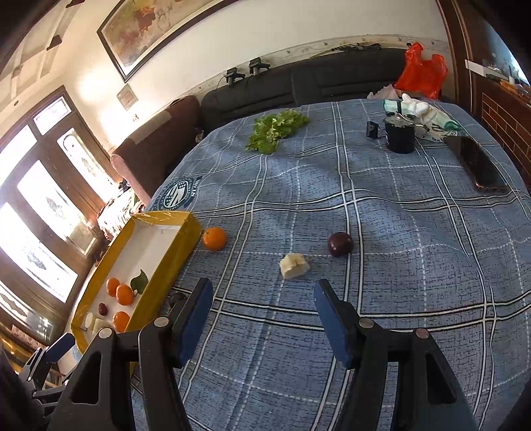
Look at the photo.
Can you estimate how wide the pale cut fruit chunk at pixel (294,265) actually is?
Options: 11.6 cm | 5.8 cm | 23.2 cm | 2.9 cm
2.9 cm
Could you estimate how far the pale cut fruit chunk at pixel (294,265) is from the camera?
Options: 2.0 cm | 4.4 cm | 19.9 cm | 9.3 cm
19.9 cm
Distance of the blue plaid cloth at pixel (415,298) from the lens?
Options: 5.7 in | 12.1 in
5.7 in
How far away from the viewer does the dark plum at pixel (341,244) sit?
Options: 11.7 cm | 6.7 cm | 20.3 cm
20.3 cm
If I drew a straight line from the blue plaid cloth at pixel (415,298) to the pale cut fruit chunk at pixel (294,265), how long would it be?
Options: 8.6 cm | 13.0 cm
13.0 cm
